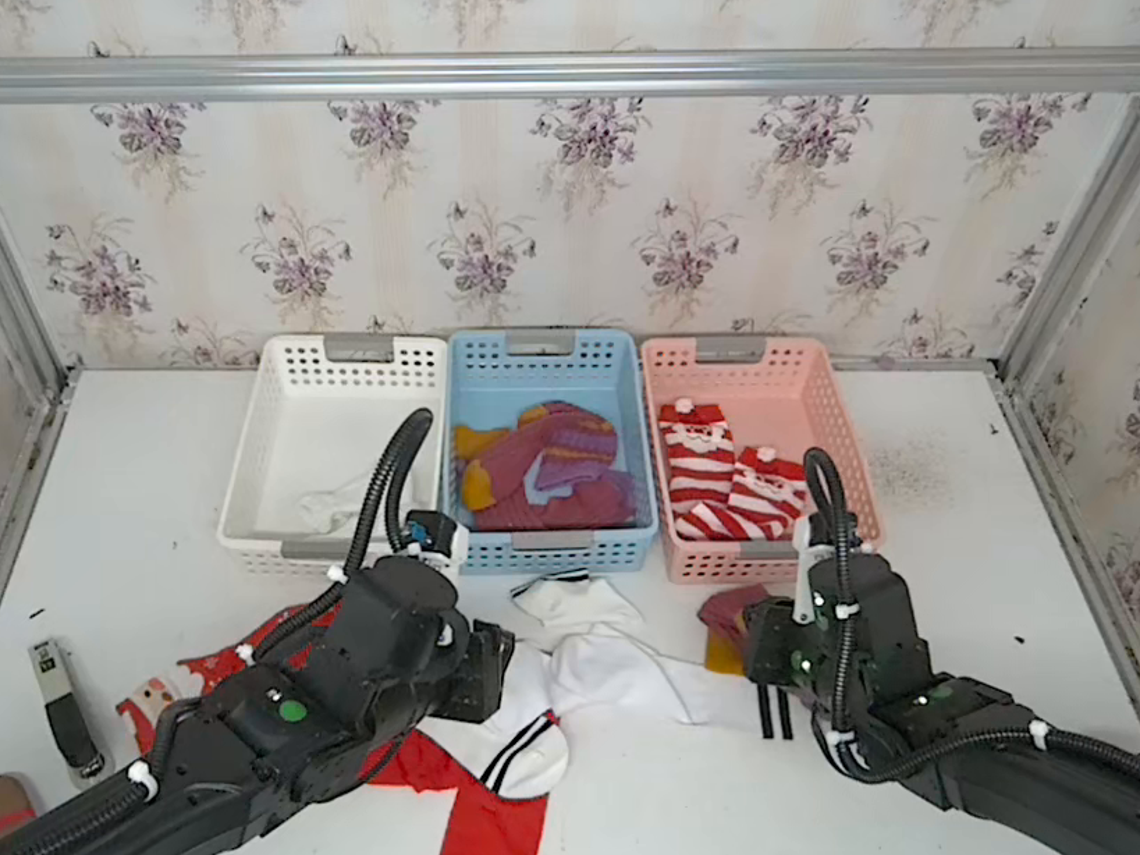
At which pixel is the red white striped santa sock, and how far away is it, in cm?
(700, 435), 113.0 cm
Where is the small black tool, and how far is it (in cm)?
(50, 670), 92.1 cm
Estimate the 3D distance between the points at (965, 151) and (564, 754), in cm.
74.4
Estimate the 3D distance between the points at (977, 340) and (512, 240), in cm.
59.1
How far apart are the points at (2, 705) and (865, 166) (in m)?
1.009
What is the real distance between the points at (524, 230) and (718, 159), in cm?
22.1
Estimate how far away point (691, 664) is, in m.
0.966
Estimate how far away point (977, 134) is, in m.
1.047
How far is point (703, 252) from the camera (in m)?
1.159
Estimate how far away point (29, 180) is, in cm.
106.1
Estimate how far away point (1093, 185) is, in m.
1.067
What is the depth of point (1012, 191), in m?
1.089
